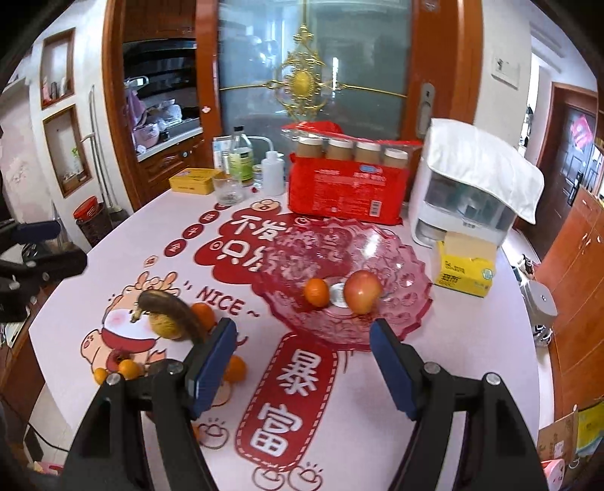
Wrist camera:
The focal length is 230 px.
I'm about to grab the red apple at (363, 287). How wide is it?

5.2 centimeters

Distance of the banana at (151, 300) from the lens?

26.5 centimeters

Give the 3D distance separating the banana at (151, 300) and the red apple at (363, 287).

30.1 centimeters

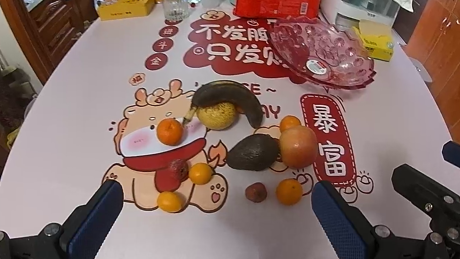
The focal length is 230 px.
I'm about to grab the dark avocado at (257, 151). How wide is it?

7.1 centimeters

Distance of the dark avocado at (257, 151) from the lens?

31.7 centimeters

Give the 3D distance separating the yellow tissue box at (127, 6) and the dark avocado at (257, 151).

60.3 centimeters

